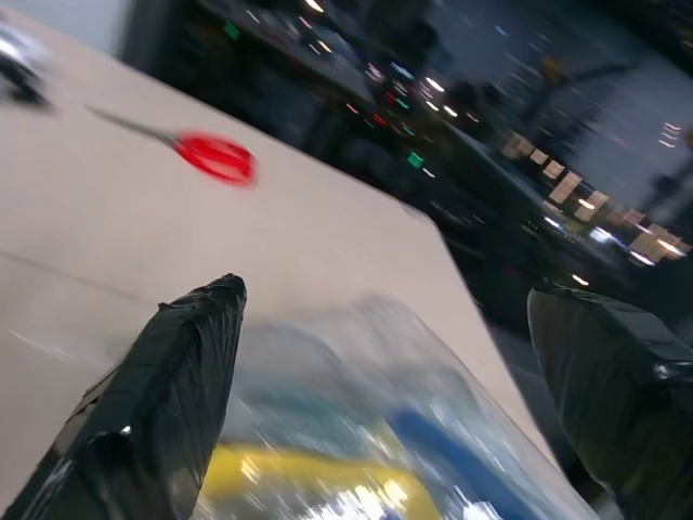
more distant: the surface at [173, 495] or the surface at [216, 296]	The surface at [216, 296].
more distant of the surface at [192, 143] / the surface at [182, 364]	The surface at [192, 143].
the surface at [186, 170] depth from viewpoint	42.2 centimeters.
